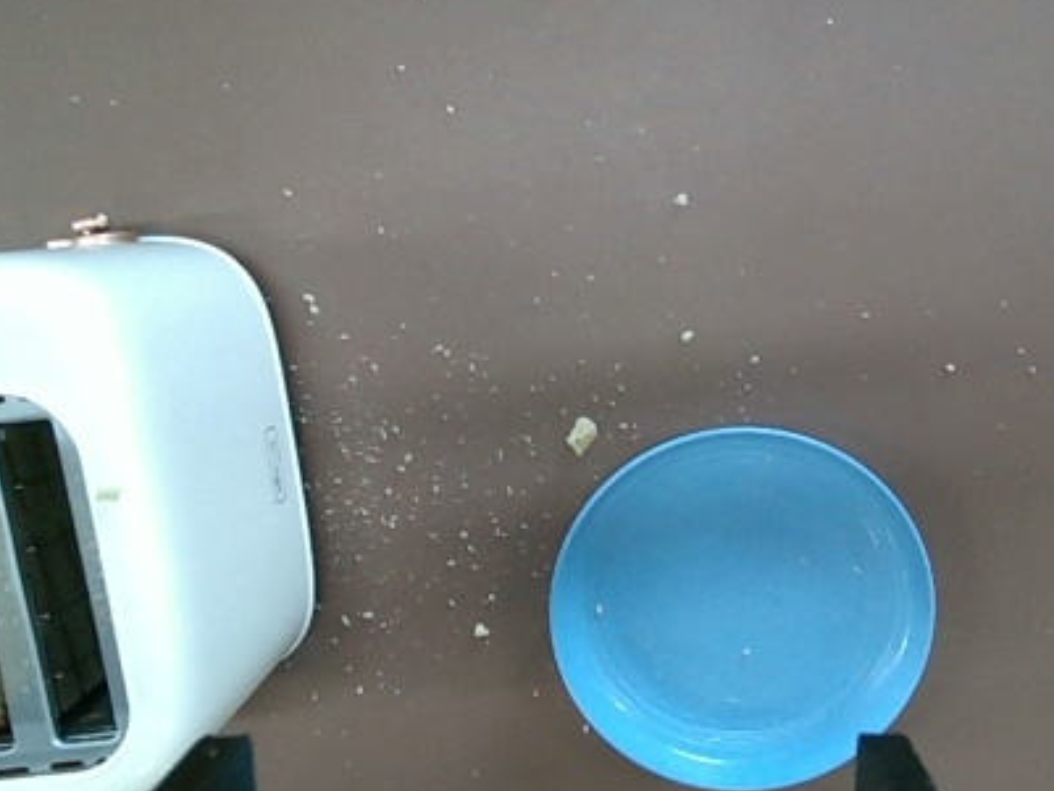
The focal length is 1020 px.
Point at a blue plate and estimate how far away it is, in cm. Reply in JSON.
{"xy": [739, 589], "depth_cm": 54.1}
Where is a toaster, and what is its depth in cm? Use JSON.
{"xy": [93, 374], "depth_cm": 37.2}
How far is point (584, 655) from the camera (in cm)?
54.2
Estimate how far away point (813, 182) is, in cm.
51.4
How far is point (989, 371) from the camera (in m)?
0.527
